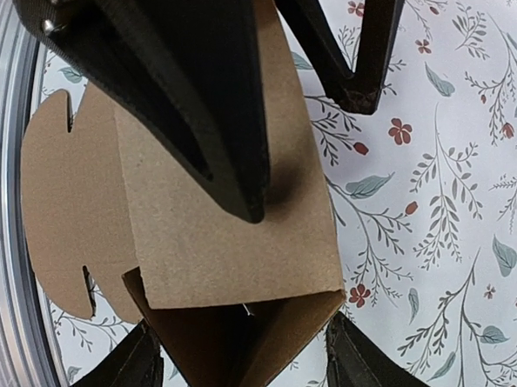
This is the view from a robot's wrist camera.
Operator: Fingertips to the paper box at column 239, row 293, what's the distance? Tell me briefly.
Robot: The paper box at column 239, row 293 sits 25mm from the gripper's fingertips.
